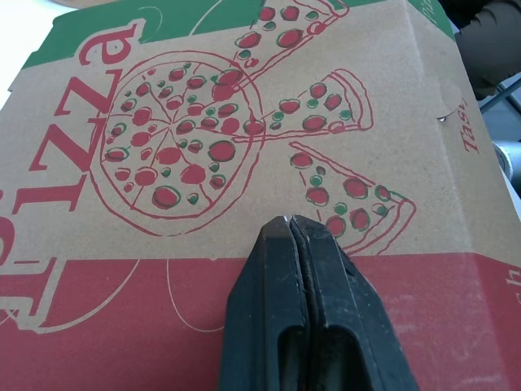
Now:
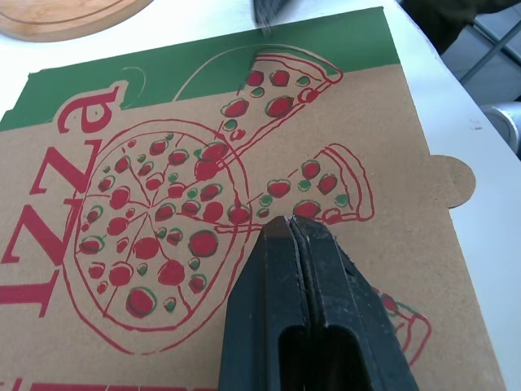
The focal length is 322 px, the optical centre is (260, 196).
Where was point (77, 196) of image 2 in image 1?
[101, 116]
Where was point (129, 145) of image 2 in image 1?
[149, 73]
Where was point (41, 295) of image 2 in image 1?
[70, 194]
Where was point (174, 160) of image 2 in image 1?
[192, 85]
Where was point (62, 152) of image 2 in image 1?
[84, 81]
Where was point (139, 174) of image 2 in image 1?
[159, 97]
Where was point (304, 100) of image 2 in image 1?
[312, 32]
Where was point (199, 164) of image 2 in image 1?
[215, 87]
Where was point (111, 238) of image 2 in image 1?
[135, 148]
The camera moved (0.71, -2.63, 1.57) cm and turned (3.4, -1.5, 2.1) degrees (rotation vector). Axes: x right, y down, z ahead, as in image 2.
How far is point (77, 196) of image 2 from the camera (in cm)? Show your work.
In image 1: (101, 116)
Lens distortion: small
Without the rotation = (101, 116) rotated by (-3.4, 1.5, -2.1) degrees = (111, 142)
Shift in y = 142 - 196 = -54 px
Pixels from centre = 142 - 196 = -54 px
Depth = (focal length · move down - pixels from centre · move ahead) / shift = (322 · (-2.63) - (-54) · 1.57) / (-54) = (-846.86 - (-84.78)) / (-54) = -762.08 / (-54) = 14.1 cm
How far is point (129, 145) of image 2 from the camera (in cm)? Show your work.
In image 1: (149, 73)
Lens distortion: small
Without the rotation = (149, 73) rotated by (-3.4, 1.5, -2.1) degrees = (157, 99)
Shift in y = 99 - 145 = -46 px
Pixels from centre = 99 - 196 = -97 px
Depth = (focal length · move down - pixels from centre · move ahead) / shift = (322 · (-2.63) - (-97) · 1.57) / (-46) = (-846.86 - (-152.29)) / (-46) = -694.57 / (-46) = 15.1 cm
